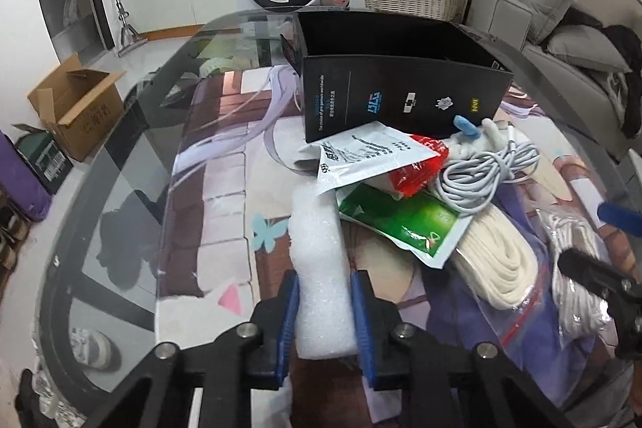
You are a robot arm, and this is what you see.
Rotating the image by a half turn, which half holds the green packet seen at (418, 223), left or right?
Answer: left
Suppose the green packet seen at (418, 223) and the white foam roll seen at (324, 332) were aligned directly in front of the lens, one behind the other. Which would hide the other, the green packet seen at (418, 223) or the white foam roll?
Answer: the white foam roll
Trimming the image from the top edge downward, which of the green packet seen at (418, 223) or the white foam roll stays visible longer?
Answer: the white foam roll
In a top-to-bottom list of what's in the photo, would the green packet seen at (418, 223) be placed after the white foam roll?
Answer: no
